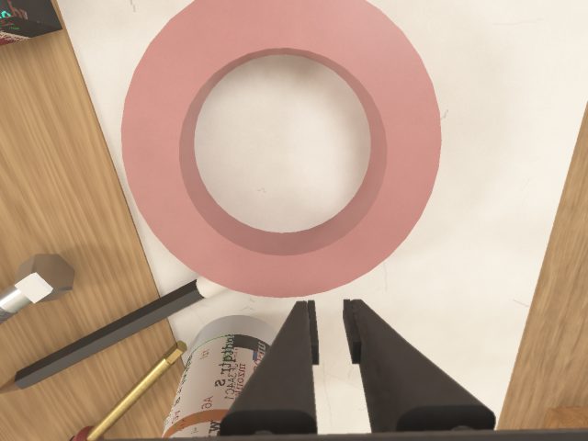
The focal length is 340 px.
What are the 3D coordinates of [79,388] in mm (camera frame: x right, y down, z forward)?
(-117, 92, 189)

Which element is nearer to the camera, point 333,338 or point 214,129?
point 214,129

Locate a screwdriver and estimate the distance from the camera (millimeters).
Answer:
[132,395], 177 millimeters

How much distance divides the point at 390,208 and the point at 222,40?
8.4cm

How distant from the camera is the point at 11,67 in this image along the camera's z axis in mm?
131

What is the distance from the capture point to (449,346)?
0.627 ft

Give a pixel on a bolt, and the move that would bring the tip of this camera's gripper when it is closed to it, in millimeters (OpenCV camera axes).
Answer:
[37,284], offset (-120, -4, 23)

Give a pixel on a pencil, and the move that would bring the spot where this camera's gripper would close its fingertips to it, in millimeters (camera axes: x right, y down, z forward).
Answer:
(113, 333), offset (-99, 23, 43)

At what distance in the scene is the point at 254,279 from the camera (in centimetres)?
14.3

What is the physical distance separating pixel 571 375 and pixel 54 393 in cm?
145.9

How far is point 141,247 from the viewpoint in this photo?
161 millimetres

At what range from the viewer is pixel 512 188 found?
15.9cm

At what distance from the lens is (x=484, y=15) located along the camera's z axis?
133 mm

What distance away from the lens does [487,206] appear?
0.531 ft

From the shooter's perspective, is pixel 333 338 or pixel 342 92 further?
pixel 333 338

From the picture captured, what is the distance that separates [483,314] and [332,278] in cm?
9.8

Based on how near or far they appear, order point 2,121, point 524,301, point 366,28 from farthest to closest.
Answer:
1. point 524,301
2. point 2,121
3. point 366,28

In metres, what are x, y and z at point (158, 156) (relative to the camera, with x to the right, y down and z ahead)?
(-0.049, -0.023, 0.124)

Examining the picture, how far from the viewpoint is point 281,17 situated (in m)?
0.110

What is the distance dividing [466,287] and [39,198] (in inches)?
8.13
